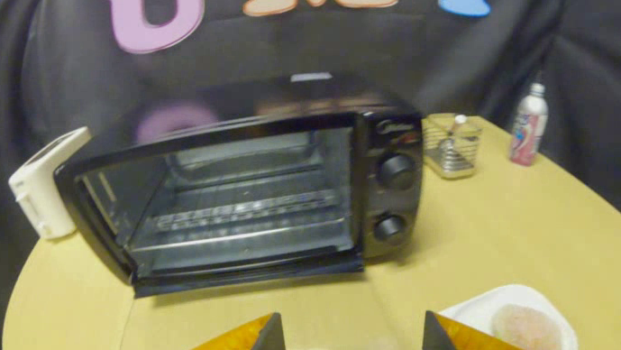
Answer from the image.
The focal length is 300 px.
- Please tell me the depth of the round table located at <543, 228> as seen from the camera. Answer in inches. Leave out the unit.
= 13
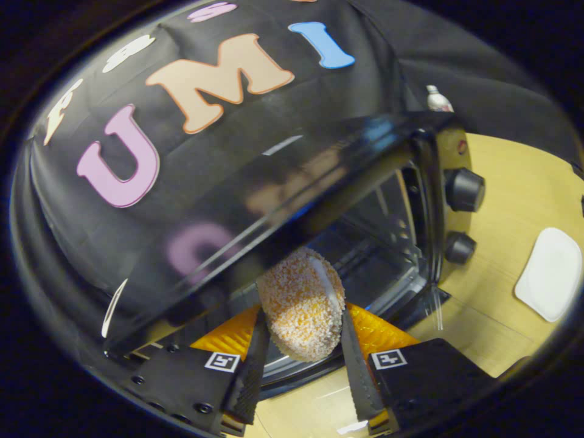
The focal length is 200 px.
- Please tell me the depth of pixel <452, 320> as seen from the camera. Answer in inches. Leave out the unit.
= 5
